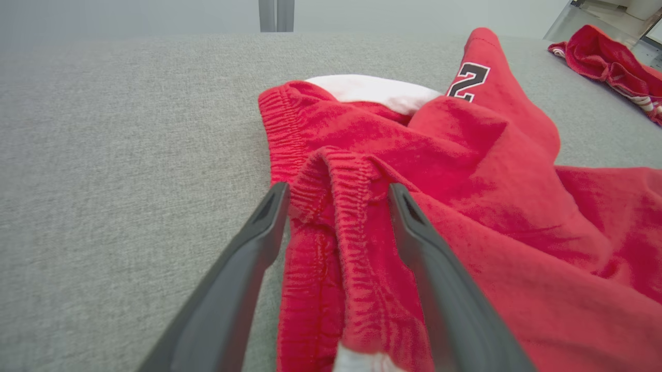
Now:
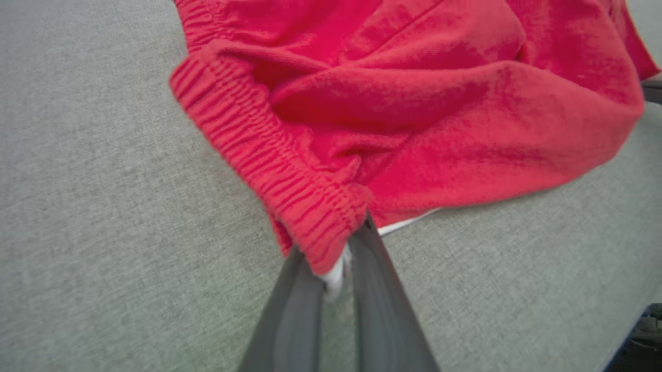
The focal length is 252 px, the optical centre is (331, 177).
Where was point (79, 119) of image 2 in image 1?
[137, 253]
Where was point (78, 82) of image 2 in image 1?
[140, 198]
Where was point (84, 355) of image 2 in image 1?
out of view
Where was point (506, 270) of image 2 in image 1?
out of view
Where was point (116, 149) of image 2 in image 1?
[173, 306]
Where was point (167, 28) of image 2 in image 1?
[239, 140]
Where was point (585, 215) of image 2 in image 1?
out of view
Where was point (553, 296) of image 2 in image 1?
out of view
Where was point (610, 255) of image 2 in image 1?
out of view
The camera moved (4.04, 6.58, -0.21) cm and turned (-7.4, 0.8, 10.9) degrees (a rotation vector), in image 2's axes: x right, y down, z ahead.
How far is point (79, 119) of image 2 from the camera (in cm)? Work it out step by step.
In image 1: (137, 253)
Lens distortion: too large to triangulate
Depth by eye ≈ 11.9 cm
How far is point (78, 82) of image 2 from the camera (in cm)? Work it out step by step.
In image 1: (140, 198)
Lens distortion: too large to triangulate
Depth by eye ≈ 13.2 cm
